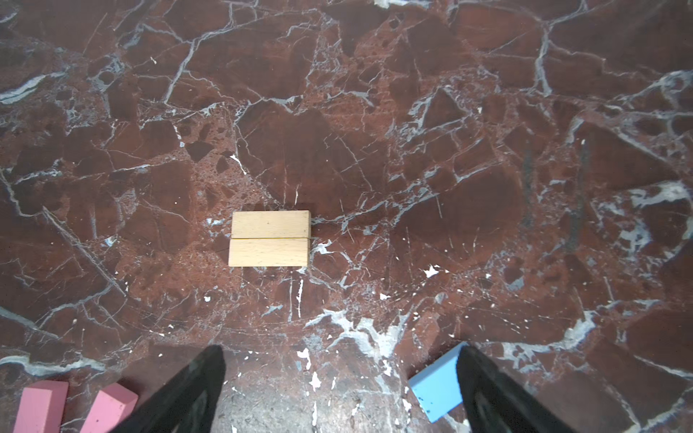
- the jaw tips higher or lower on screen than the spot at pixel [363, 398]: higher
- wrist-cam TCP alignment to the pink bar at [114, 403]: 8 inches left, 6 inches down
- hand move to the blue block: 3 inches right, 5 inches down, 2 inches forward
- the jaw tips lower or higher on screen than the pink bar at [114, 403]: higher
